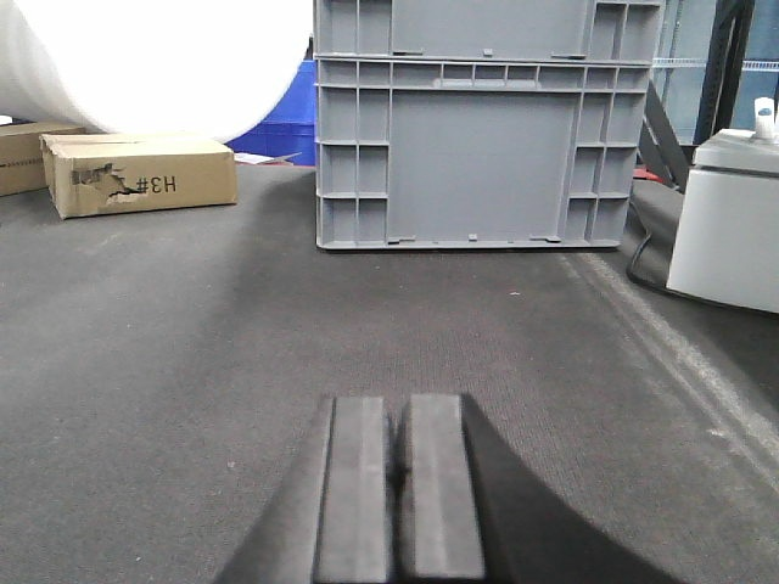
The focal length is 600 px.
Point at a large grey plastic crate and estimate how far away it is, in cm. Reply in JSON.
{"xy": [481, 122], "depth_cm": 72.1}
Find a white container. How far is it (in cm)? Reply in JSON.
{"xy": [730, 219], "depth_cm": 58.4}
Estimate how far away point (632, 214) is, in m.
0.967
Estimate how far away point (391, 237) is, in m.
0.754
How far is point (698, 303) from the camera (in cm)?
61.8
